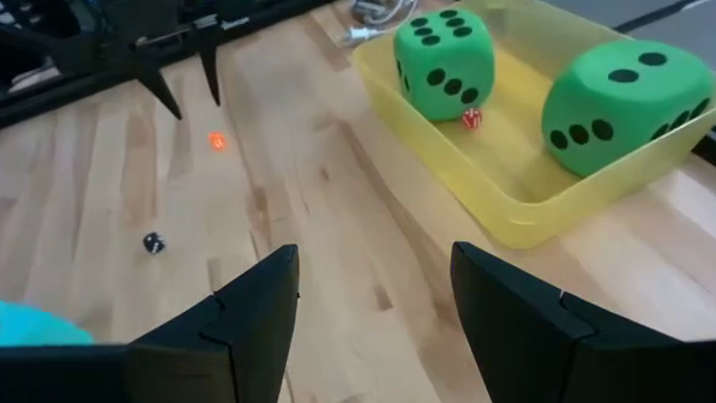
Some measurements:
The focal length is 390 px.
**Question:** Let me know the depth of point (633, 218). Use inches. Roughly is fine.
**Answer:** 11 in.

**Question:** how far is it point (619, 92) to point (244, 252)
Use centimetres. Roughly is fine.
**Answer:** 31 cm.

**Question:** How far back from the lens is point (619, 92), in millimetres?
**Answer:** 263 mm.

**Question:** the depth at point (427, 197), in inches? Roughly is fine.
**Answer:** 13 in.

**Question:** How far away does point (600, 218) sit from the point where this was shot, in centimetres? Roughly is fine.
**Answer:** 30 cm.

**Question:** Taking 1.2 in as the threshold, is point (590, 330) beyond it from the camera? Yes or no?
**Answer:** Yes.

